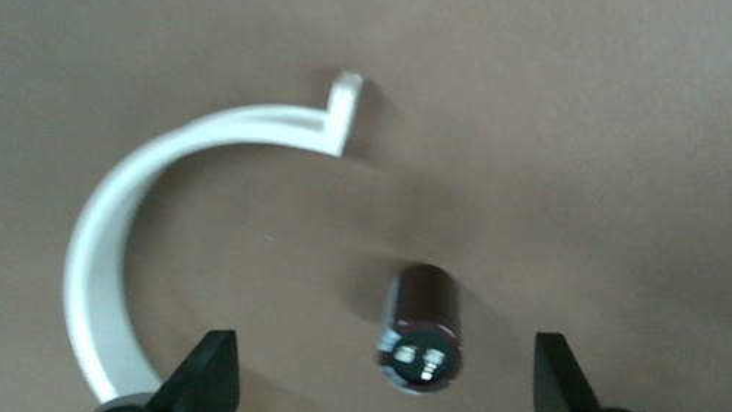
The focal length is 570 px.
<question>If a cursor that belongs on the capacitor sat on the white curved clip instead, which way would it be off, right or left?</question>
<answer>left</answer>
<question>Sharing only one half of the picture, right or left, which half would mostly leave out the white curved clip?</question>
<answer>right</answer>
